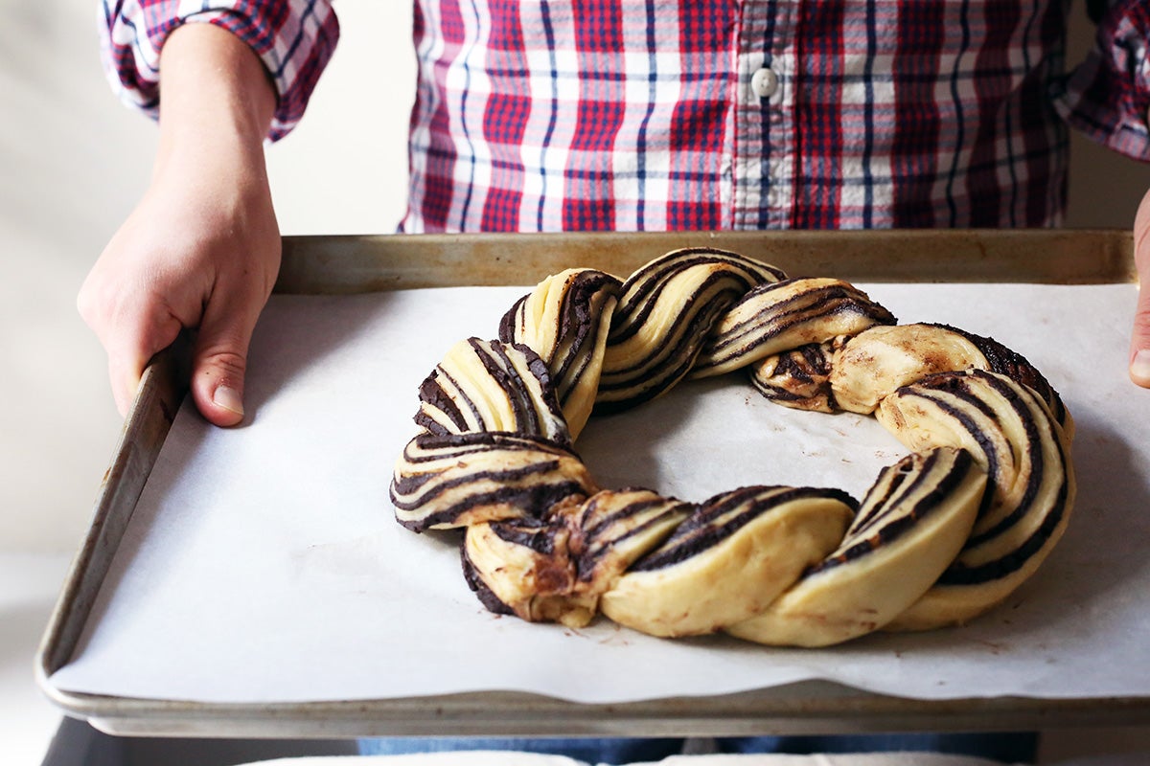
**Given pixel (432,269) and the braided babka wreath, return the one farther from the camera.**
pixel (432,269)

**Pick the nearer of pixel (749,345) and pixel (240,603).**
pixel (240,603)

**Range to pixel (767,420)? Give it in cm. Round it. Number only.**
77

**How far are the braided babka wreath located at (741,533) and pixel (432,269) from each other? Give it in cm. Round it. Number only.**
29

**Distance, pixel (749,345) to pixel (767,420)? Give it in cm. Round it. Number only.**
4

